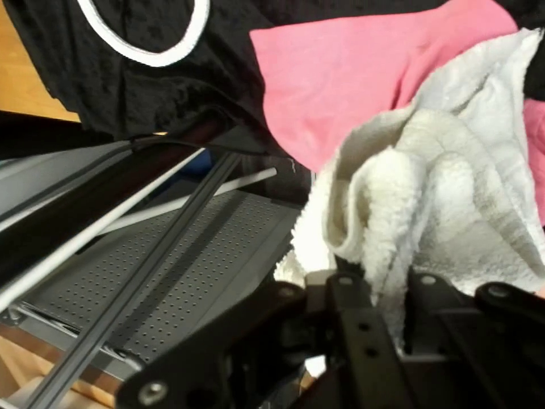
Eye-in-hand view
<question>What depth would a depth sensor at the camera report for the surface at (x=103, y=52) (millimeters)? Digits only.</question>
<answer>483</answer>
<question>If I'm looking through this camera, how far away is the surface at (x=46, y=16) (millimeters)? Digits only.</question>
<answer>501</answer>
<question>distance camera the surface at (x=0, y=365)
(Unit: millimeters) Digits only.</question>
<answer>1186</answer>
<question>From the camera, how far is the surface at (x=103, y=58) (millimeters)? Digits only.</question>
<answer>487</answer>
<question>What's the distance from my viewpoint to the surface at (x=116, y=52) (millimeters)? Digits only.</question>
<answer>474</answer>
